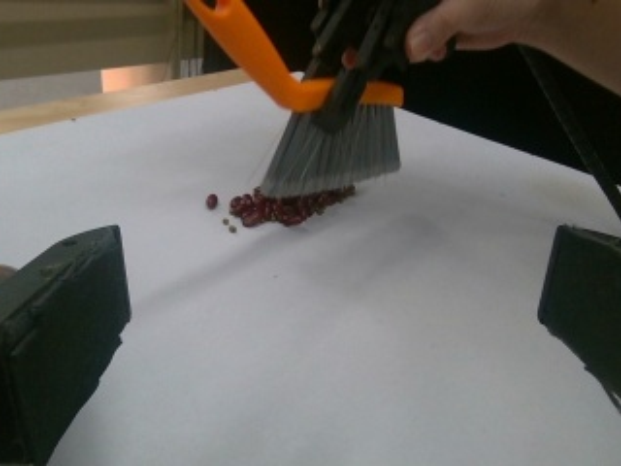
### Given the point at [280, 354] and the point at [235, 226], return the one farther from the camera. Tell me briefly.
The point at [235, 226], by depth.

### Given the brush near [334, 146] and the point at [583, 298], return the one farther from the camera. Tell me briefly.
The brush near [334, 146], by depth.

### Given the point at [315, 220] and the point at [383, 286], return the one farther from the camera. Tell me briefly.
The point at [315, 220], by depth.

